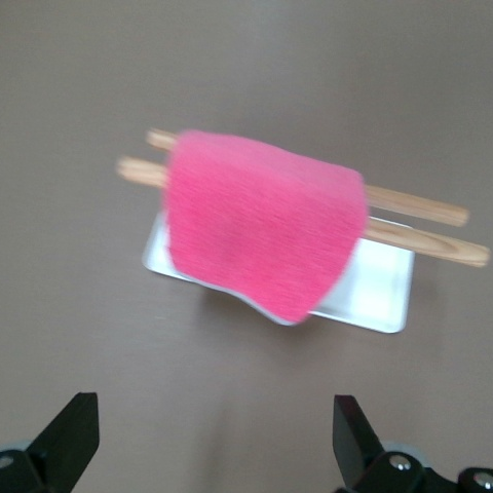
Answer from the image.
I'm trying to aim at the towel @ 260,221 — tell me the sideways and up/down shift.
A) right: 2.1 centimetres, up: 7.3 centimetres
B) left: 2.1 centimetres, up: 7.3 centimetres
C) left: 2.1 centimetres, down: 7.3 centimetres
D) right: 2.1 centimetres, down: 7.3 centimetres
A)

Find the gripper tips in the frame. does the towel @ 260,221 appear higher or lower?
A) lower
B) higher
B)

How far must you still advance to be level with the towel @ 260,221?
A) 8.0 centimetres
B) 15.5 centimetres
A)

